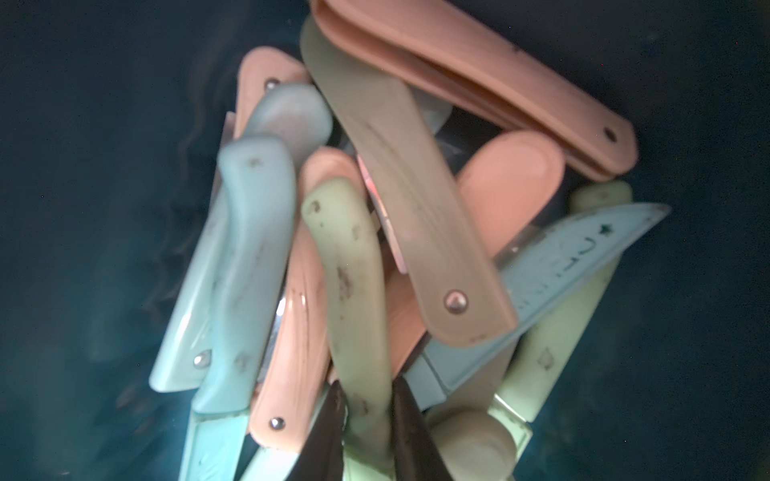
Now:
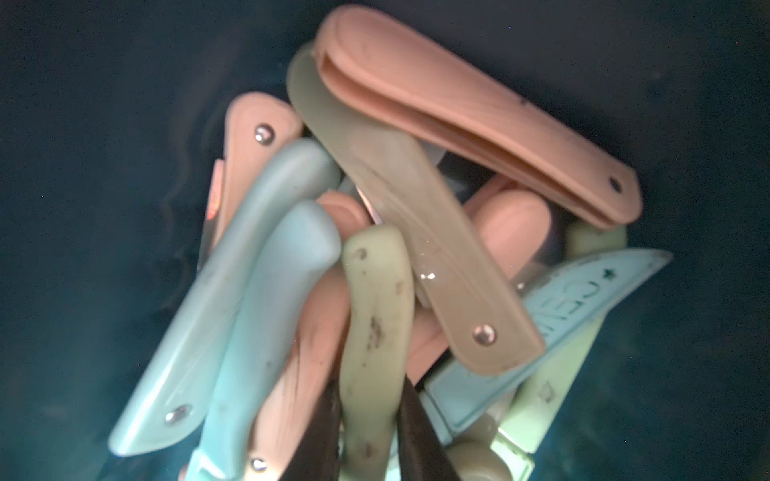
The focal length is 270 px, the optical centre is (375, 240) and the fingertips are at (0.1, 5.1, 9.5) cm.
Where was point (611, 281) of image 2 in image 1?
[607, 236]
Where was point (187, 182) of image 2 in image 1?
[201, 131]
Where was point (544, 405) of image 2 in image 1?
[542, 373]
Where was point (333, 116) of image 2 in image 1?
[334, 66]
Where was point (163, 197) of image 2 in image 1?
[178, 144]
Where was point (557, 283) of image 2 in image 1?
[553, 240]
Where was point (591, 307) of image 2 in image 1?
[587, 263]
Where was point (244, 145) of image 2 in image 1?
[252, 98]
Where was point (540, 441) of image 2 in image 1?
[538, 410]
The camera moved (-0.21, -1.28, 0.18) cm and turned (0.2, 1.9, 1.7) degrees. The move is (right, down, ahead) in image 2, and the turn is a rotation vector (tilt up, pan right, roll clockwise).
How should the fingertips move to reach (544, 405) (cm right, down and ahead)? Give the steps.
Same point in image 1: (542, 373)
Lens distortion: small
Corrected for the turn = (542, 373) rotated by (-0.2, -1.9, -1.7) degrees = (534, 367)
Shift in y = 367 - 405 = -38 px
Pixels from centre = 367 - 240 = 127 px
Depth = (focal length · move down - pixels from centre · move ahead) / shift = (270 · (-1.28) - 127 · 0.18) / (-38) = (-345.6 - 22.86) / (-38) = -368.46 / (-38) = 9.7 cm
Right of the camera ≈ 6.1 cm
Down from the camera ≈ 5.6 cm
From the fingertips = (right, down, depth) - fingertips = (6.1, 5.6, 9.7) - (0.1, 5.1, 9.5) = (6.0, 0.5, 0.2) cm
Between the fingers? no
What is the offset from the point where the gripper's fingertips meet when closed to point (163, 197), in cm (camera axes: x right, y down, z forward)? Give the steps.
Same point in image 1: (178, 144)
Lens distortion: small, but non-square pixels can throw off triangulation
Depth by eye ≈ 8.0 cm
Right of the camera = (x - centre x) · depth / focal length = (163 - 375) · 8.0 / 270 = -6.3 cm
Down from the camera = (y - centre y) · depth / focal length = (197 - 240) · 8.0 / 270 = -1.3 cm
From the fingertips = (right, down, depth) - fingertips = (-6.3, -1.3, 8.0) - (0.1, 5.1, 9.5) = (-6.4, -6.4, -1.5) cm
Between the fingers? no
